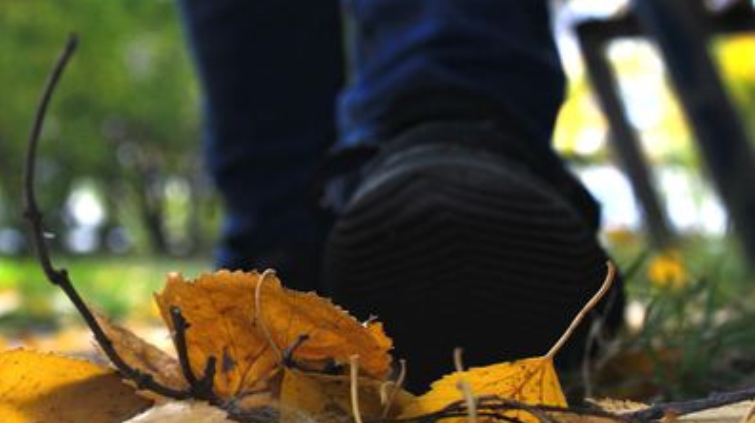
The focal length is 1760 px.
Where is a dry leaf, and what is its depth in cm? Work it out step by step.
Location: (265, 330)
Opposite edges: (159, 307), (387, 351)
Span in pixels = √((387 - 159)² + (351 - 307)²) = 232 px
Real span ≈ 6.1 cm
Distance = focal length · real span / span in pixels = 1760 · 6.1 / 232 = 46.3 cm
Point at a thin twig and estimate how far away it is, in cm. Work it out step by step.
Location: (42, 248)
Opposite edges: (54, 65), (142, 389)
Span in pixels = √((142 - 54)² + (389 - 65)²) = 336 px
Real span ≈ 8.5 cm
Distance = focal length · real span / span in pixels = 1760 · 8.5 / 336 = 44.5 cm
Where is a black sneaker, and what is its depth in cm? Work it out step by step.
Location: (466, 248)
Opposite edges: (336, 225), (618, 286)
Span in pixels = √((618 - 336)² + (286 - 225)²) = 289 px
Real span ≈ 9.2 cm
Distance = focal length · real span / span in pixels = 1760 · 9.2 / 289 = 56.0 cm
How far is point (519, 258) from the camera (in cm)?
55.9
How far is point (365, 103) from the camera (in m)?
0.64
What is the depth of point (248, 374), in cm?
46.2
